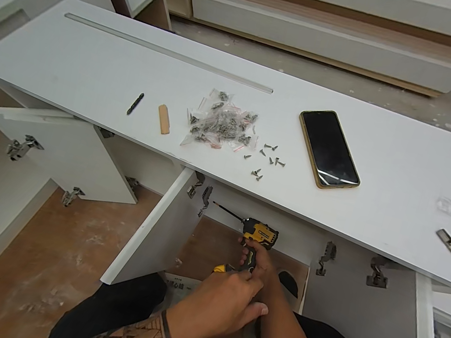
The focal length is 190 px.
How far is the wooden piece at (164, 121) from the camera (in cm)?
40.1
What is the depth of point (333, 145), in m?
0.380
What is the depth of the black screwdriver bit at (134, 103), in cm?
41.3
